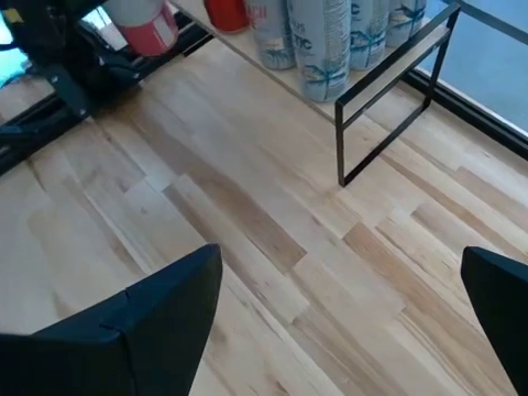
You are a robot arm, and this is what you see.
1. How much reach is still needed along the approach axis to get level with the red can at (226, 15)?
39.6 centimeters.
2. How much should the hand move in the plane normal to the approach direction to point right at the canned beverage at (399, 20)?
8.0 centimeters to the right; 10.2 centimeters up.
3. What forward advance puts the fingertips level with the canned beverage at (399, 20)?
34.4 centimeters.
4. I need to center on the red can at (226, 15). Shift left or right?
Left.
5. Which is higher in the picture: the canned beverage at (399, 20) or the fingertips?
The canned beverage at (399, 20).
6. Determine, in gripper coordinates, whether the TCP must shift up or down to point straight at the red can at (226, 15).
Up.
